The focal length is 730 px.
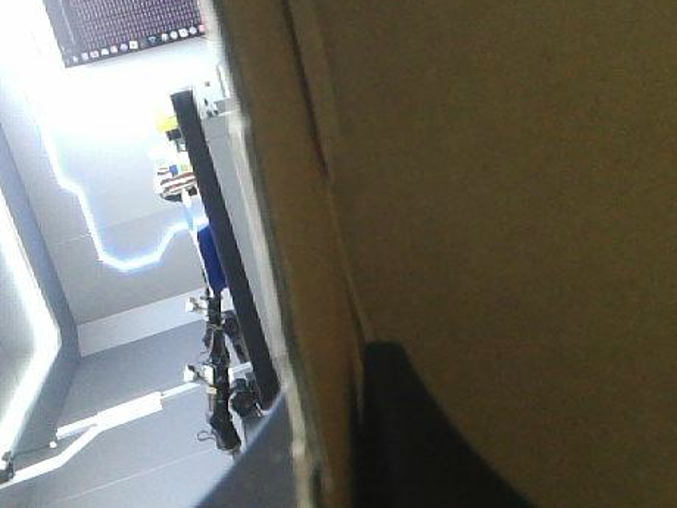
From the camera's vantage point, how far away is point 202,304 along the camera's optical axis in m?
2.55

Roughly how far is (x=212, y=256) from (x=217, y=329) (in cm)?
24.6

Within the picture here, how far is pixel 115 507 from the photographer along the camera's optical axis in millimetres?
3634

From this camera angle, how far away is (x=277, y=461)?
83mm

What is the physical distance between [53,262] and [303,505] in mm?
5306

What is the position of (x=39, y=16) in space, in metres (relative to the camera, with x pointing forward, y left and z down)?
(4.640, 1.920, -1.524)

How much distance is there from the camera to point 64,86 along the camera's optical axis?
477.6cm

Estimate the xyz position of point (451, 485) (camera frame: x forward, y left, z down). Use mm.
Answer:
(78, -12, 24)

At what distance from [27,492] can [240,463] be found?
13.812 ft

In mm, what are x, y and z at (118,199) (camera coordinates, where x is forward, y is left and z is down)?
(5047, 1519, -380)

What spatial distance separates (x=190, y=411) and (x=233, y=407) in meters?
2.31

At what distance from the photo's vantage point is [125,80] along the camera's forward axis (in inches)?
192.46

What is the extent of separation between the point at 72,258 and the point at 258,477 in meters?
5.30

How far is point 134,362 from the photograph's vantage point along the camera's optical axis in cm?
483.5

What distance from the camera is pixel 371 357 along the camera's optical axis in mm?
110

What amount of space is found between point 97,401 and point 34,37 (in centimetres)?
233.9

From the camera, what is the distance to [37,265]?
4.83 metres

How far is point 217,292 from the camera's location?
7.247 feet
